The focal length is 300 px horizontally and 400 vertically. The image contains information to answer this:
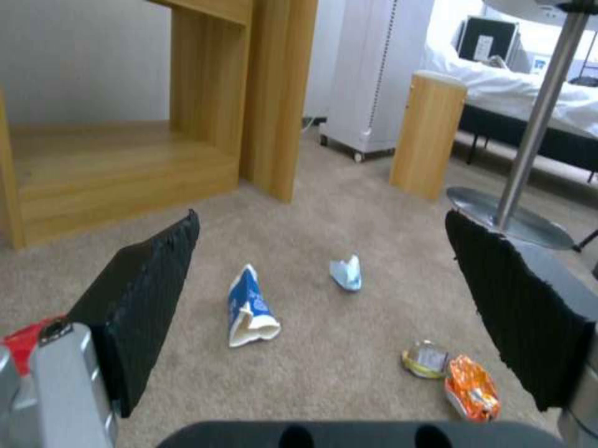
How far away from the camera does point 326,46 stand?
78.82 inches

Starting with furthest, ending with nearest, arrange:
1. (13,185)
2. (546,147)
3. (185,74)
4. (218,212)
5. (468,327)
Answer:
(546,147) > (185,74) > (218,212) > (468,327) > (13,185)

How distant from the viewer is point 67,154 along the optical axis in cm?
72.5

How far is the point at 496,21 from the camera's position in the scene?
4.226m

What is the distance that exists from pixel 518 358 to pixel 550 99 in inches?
60.52

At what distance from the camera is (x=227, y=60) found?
3.033 ft

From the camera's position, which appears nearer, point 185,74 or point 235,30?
point 235,30

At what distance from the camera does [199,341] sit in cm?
50.3

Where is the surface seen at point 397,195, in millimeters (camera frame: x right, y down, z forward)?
(417, -90, 1328)

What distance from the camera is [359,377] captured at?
0.520 m

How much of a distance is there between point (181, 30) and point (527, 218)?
1677 mm

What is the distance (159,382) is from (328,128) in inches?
56.75

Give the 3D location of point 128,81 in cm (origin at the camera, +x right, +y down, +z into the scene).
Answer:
(-64.3, -39.2, 110.3)

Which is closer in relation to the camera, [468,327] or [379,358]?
[379,358]

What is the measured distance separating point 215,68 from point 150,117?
16.37 inches

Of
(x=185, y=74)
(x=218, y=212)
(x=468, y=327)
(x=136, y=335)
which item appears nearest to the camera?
(x=136, y=335)

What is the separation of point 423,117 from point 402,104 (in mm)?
542

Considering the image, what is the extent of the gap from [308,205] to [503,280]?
0.949 meters

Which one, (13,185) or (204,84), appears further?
(204,84)

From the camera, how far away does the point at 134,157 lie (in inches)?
31.58

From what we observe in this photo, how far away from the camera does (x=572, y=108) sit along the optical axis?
179.2cm

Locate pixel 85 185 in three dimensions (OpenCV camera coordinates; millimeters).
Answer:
(-466, -61, 639)

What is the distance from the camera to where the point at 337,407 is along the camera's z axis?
1.534 ft
